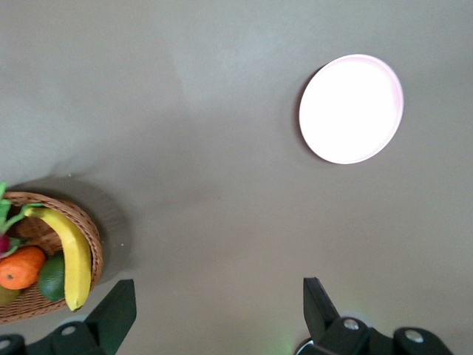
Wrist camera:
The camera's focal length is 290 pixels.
| the banana along-axis offset from the gripper tips (millimeters) | 338 |
| side offset from the gripper to the banana (millimeters) | 276 left |
